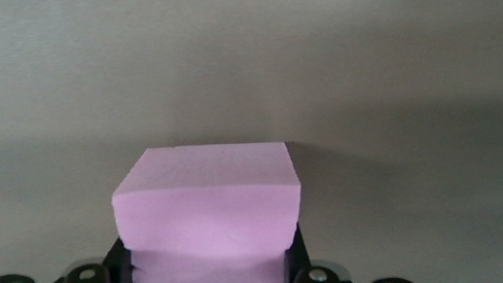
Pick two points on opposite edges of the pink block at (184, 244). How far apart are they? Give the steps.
Real size ≈ 5.6 cm
Opposite edges: (124, 244), (290, 244)
Apparent size = 290 - 124 = 166 px
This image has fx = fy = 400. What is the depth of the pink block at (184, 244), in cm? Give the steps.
Distance = focal length · real size / apparent size = 400 · 5.6 / 166 = 13.5 cm
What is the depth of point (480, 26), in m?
0.175
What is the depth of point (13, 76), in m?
0.193
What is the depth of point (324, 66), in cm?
18.2
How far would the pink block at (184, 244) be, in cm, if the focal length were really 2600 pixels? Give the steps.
Distance = focal length · real size / apparent size = 2600 · 5.6 / 166 = 87.7 cm
